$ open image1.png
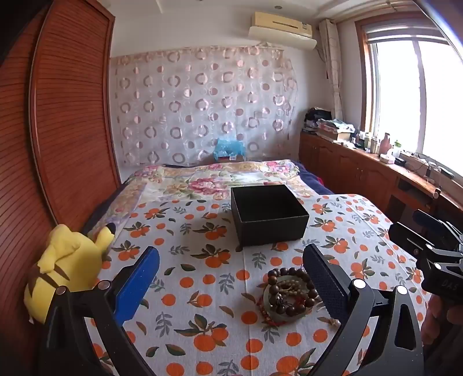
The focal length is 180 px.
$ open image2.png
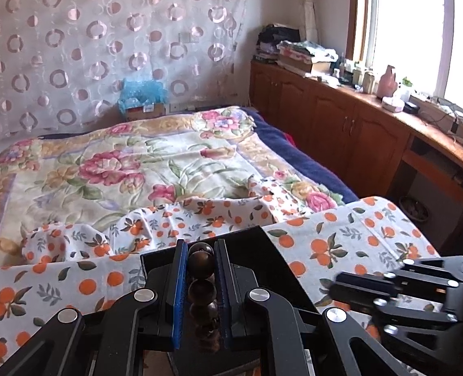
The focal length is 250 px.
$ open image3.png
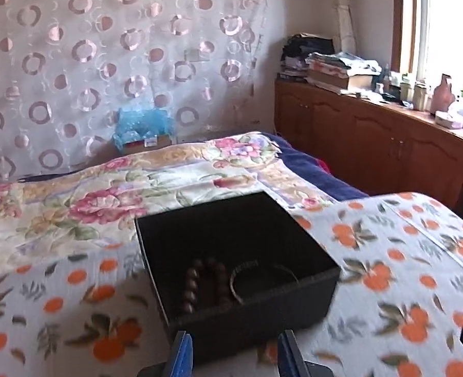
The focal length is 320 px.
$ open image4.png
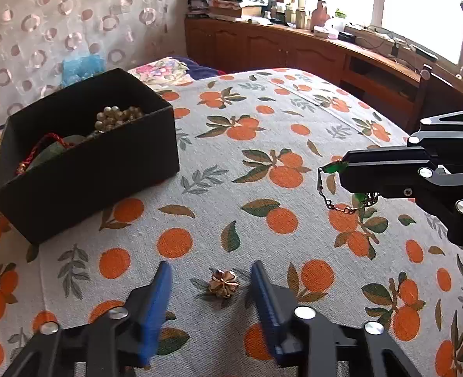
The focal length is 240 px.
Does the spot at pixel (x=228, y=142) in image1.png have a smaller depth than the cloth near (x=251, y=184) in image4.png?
No.
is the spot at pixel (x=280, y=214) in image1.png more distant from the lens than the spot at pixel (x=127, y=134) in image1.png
No.
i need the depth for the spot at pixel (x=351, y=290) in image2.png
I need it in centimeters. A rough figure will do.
17 cm.
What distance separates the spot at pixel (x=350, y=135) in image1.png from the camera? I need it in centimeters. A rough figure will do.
156 cm.
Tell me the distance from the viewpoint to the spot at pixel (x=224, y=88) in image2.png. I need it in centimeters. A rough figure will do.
206 cm.
